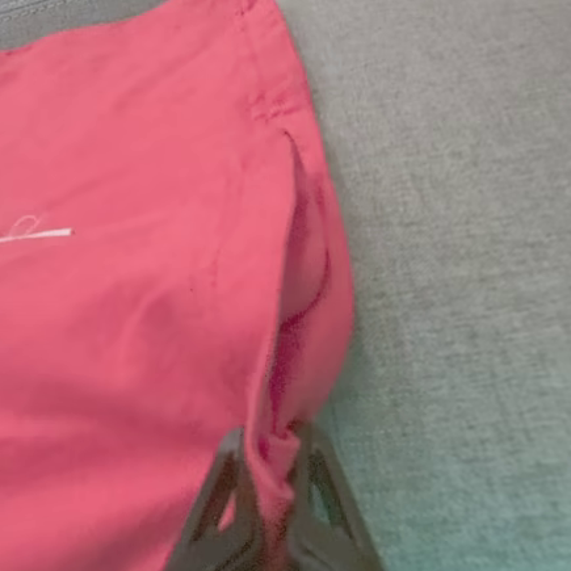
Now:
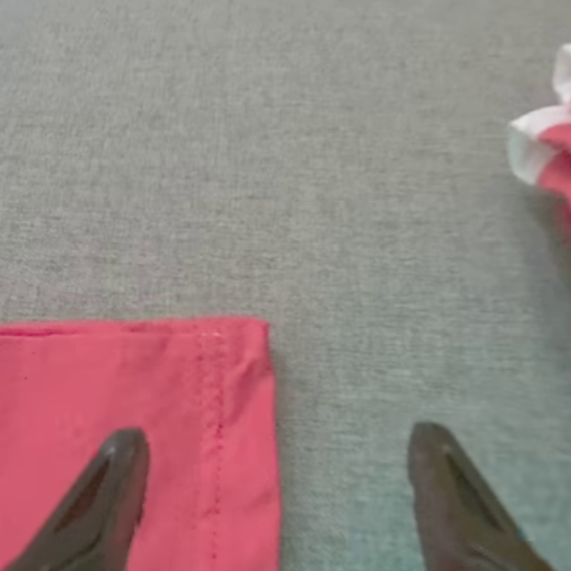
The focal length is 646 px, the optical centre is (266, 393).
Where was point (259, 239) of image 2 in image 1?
[383, 84]
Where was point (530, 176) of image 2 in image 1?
out of view
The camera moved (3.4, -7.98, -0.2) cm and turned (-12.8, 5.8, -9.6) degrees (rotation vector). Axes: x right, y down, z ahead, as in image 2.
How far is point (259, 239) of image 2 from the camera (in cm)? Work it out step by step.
Same point in image 1: (383, 84)
Lens distortion: small
Corrected for the turn = (383, 84) rotated by (12.8, -5.8, 9.6) degrees = (397, -86)
Parallax in y = -86 - 239 = -325 px
Pixels from centre = -86 - 393 = -479 px
Depth = (focal length × move down - pixels from centre × move ahead) / parallax = (646 × (-7.98) - (-479) × (-0.2)) / (-325) = (-5155.08 - 95.8) / (-325) = -5250.88 / (-325) = 16.2 cm
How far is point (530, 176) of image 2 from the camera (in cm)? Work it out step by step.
Same point in image 1: out of view, so can't triangulate
Estimated depth ≈ 15.6 cm
